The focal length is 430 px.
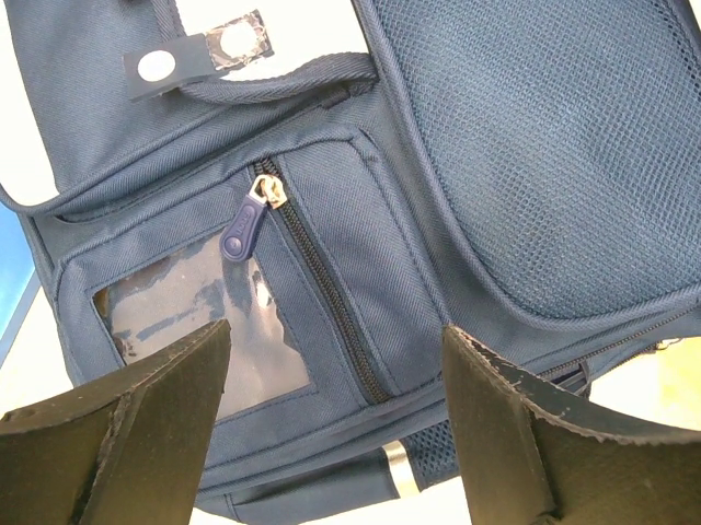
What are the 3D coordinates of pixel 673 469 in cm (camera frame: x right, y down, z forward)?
(3.3, 2.1, 4.4)

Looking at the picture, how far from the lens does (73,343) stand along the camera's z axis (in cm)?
20.6

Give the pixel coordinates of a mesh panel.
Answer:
[549,142]

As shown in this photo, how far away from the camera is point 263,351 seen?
18.9cm

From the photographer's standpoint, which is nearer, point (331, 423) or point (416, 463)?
point (331, 423)

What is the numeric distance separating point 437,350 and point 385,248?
4.5 centimetres

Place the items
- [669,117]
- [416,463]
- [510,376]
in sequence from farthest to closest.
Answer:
[416,463], [669,117], [510,376]

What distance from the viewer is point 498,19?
152mm

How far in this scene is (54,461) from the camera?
6.1cm

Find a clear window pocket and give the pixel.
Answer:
(186, 317)

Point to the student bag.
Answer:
(493, 164)

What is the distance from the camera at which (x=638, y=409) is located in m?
0.27

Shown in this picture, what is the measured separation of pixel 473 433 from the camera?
0.11m

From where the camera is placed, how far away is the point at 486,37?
0.15 meters

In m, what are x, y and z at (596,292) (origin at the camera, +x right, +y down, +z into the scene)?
(0.081, 0.009, 0.144)

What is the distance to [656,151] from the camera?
142mm

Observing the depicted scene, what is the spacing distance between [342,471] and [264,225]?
0.450ft

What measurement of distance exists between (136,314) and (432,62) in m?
0.17

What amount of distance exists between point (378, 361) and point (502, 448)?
0.09 metres

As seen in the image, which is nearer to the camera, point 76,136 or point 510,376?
point 510,376
